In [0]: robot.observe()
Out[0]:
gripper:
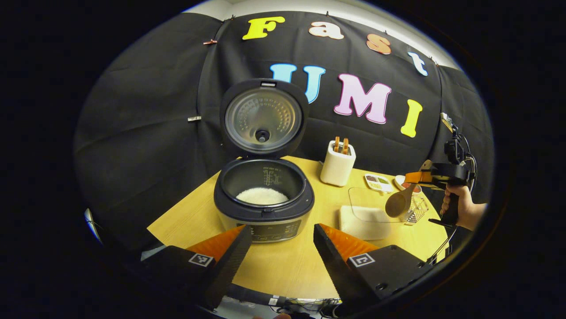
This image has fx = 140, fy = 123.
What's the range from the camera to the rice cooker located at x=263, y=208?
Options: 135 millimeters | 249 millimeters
249 millimeters
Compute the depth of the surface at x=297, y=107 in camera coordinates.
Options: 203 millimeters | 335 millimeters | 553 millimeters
335 millimeters
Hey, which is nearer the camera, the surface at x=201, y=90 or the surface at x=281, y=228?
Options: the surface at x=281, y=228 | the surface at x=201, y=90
the surface at x=281, y=228
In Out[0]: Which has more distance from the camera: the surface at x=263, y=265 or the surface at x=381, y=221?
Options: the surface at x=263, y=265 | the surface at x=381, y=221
the surface at x=381, y=221
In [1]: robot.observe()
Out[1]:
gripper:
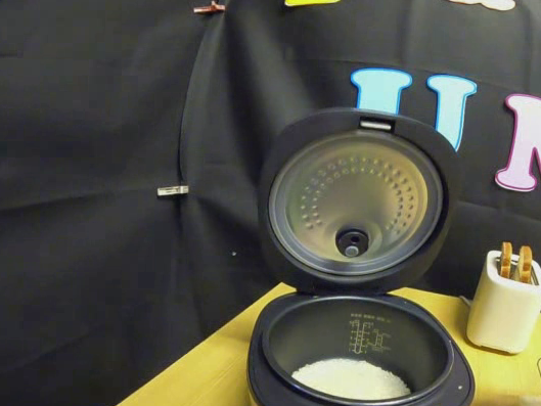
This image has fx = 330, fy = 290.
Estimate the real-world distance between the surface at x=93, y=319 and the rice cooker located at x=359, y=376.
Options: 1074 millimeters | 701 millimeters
701 millimeters
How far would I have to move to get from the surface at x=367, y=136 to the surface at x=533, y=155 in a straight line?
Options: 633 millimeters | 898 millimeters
633 millimeters
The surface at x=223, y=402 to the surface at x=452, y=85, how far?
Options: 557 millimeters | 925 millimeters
925 millimeters
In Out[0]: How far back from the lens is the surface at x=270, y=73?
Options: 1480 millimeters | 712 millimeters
712 millimeters
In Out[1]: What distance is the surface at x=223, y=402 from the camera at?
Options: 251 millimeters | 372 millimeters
372 millimeters
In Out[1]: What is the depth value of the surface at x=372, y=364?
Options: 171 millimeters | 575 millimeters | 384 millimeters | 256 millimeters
384 millimeters
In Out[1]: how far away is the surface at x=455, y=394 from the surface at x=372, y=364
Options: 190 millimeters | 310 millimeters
190 millimeters
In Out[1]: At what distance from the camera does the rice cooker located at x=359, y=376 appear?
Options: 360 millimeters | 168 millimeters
360 millimeters
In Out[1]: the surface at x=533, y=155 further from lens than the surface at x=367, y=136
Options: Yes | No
Yes
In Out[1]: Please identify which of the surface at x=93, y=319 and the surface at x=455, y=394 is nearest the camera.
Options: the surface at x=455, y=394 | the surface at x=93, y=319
the surface at x=455, y=394
